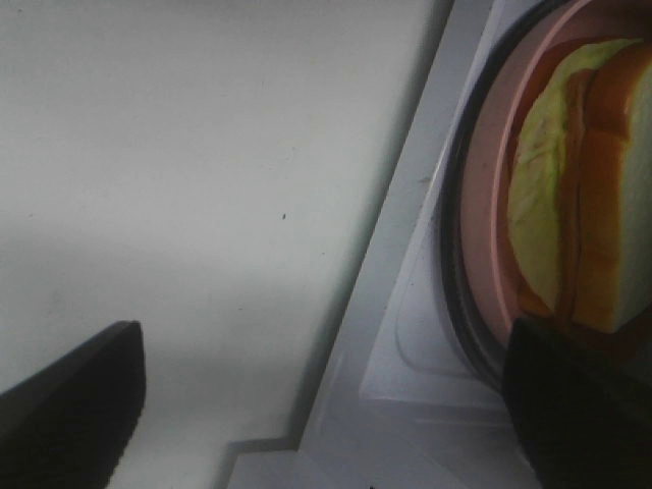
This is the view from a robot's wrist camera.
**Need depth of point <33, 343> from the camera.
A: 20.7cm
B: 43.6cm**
A: 20.7cm

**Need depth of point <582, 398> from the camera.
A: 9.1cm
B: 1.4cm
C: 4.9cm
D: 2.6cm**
A: 9.1cm

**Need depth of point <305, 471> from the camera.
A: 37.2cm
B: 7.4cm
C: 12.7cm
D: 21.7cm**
D: 21.7cm

